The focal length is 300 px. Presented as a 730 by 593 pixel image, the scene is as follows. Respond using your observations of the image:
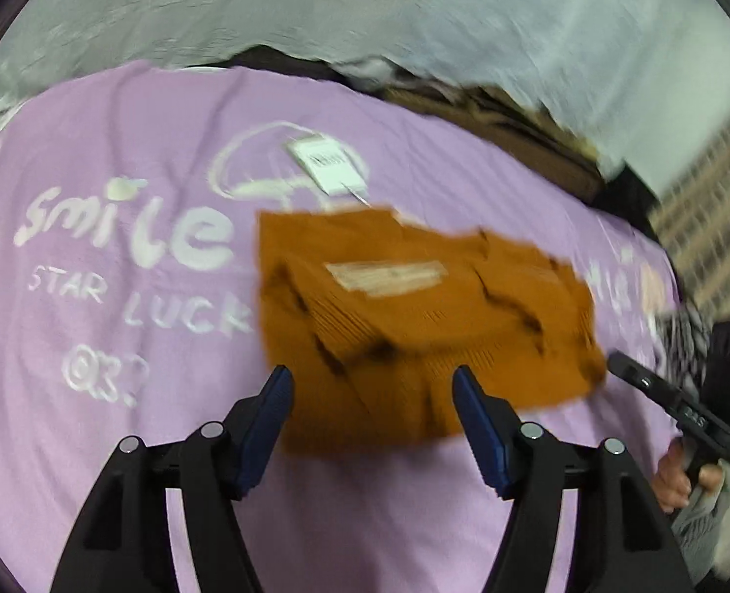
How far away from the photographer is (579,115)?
0.472 meters

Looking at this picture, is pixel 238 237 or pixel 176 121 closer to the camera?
pixel 238 237

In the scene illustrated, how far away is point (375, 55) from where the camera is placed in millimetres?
418

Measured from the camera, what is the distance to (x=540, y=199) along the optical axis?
1.182 ft

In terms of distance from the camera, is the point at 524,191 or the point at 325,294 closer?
the point at 325,294

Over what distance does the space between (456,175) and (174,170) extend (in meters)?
0.314

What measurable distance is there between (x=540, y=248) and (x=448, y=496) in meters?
0.319

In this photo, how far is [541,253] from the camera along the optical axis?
31.1 cm

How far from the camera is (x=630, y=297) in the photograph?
0.383 m

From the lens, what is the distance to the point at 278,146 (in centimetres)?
28.5

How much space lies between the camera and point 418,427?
0.152 metres

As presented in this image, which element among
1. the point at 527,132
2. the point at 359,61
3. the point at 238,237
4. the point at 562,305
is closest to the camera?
the point at 238,237

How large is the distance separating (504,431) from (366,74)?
584 mm

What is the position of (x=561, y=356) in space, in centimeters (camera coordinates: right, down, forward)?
(16.7, 5.1, 21.5)

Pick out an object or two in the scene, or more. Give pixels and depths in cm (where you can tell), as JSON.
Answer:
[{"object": "small orange knit sweater", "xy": [414, 317], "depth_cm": 17.5}, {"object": "purple blanket", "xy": [73, 456]}]

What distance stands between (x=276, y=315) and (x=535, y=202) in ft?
1.212

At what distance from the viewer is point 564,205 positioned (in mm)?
395

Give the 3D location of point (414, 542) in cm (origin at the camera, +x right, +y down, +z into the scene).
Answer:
(2.7, 14.0, 12.8)
